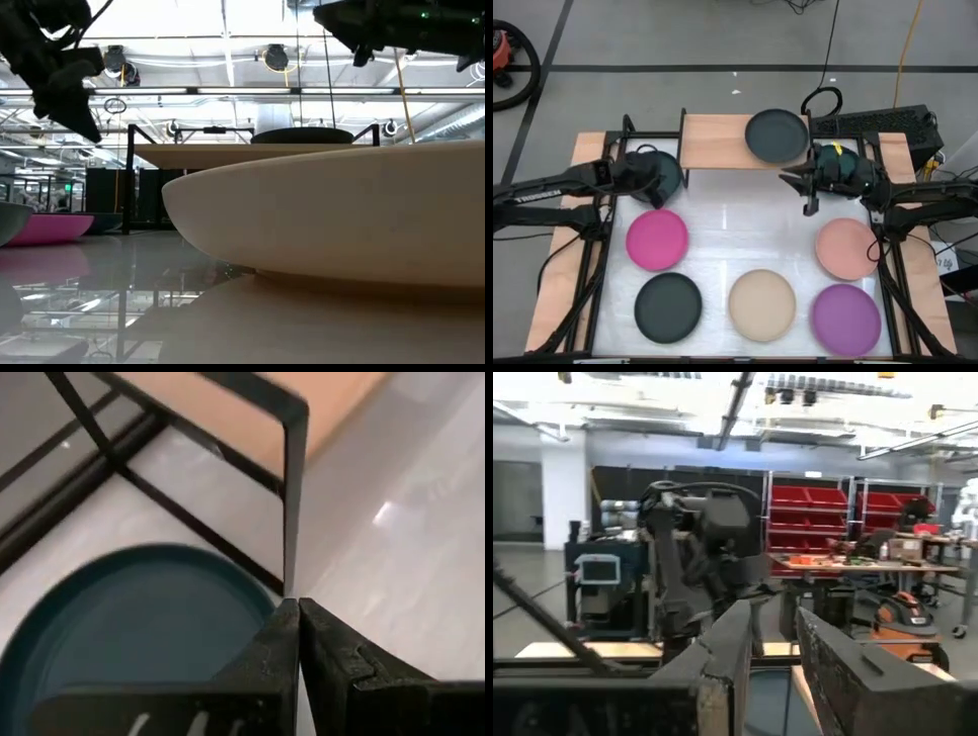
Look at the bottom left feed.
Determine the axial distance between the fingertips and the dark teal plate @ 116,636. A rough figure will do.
The dark teal plate @ 116,636 is 0.11m ahead.
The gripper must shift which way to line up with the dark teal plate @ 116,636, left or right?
It's left for the dark teal plate @ 116,636.
